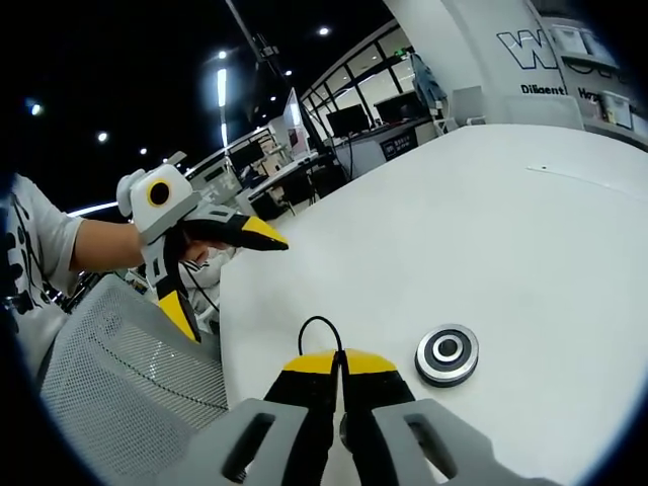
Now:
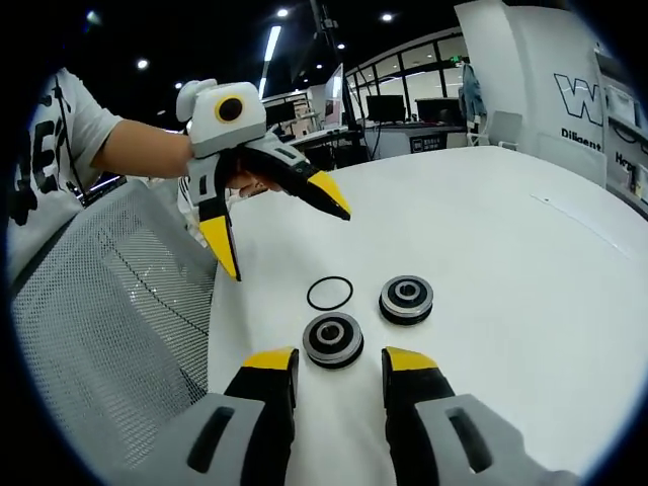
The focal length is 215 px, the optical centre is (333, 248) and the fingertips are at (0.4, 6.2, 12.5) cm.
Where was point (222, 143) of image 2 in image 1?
[163, 224]
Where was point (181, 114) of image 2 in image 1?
[124, 210]
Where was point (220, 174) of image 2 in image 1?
[169, 253]
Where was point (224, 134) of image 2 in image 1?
[162, 216]
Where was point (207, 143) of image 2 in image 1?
[151, 229]
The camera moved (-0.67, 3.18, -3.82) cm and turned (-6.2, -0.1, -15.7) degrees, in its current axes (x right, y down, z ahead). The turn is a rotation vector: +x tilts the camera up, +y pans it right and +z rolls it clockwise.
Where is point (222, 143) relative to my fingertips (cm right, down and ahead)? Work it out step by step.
Match in image 1: (163, 224)
Lens distortion: too large to triangulate
Depth ≈ 16.4 cm
Right of the camera ≈ -10.5 cm
Down from the camera ≈ -9.9 cm
Offset = (right, down, depth) - fingertips = (-10.5, -9.9, 16.4) - (0.4, 6.2, 12.5) = (-10.9, -16.1, 3.9) cm
If I closed now, would that point be between the fingertips? no
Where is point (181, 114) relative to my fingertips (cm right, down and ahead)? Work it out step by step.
Match in image 1: (124, 210)
Lens distortion: too large to triangulate
Depth ≈ 13.7 cm
Right of the camera ≈ -14.7 cm
Down from the camera ≈ -12.9 cm
Offset = (right, down, depth) - fingertips = (-14.7, -12.9, 13.7) - (0.4, 6.2, 12.5) = (-15.1, -19.1, 1.2) cm
If I closed now, would that point be between the fingertips? no
